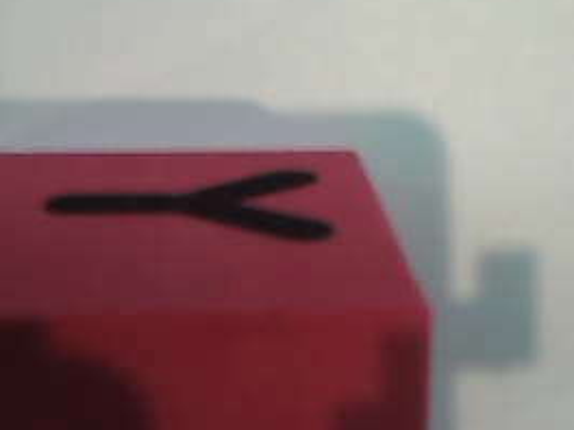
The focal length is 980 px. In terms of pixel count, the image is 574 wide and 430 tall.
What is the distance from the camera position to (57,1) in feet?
0.411

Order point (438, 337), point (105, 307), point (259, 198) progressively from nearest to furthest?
point (105, 307)
point (259, 198)
point (438, 337)

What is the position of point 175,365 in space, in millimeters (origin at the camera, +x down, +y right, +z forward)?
(13, -9, 85)

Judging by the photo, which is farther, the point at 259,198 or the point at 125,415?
the point at 259,198

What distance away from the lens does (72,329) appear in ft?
0.272

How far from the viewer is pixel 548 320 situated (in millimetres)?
145

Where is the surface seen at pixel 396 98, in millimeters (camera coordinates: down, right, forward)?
(-16, 15, 133)

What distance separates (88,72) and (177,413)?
58 millimetres

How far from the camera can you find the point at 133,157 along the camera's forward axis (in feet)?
0.428

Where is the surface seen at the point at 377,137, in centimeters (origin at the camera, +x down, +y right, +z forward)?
(-1.1, 1.2, 13.4)

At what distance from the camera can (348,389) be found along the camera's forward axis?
87 mm

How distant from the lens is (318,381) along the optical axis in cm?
8.6

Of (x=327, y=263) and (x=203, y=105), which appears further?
(x=203, y=105)

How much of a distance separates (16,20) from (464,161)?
6.3cm

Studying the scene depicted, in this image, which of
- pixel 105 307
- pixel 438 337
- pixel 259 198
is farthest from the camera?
pixel 438 337

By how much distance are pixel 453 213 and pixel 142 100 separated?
46 millimetres

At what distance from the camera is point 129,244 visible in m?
0.099

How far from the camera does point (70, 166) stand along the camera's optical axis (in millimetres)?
127

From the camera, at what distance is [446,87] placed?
0.435 feet

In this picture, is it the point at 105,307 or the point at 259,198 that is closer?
the point at 105,307

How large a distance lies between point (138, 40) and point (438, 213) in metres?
0.048

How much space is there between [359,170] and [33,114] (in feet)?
0.143
